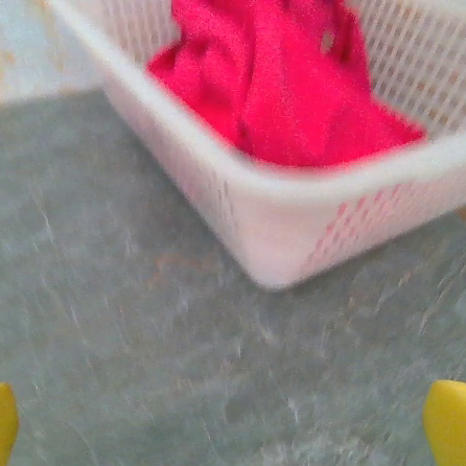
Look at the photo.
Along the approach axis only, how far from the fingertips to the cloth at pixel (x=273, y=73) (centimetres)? 17.2
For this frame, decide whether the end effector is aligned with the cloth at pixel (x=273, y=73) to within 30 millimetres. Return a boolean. False
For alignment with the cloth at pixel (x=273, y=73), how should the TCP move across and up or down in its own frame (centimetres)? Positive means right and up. [2.9, 6.1]
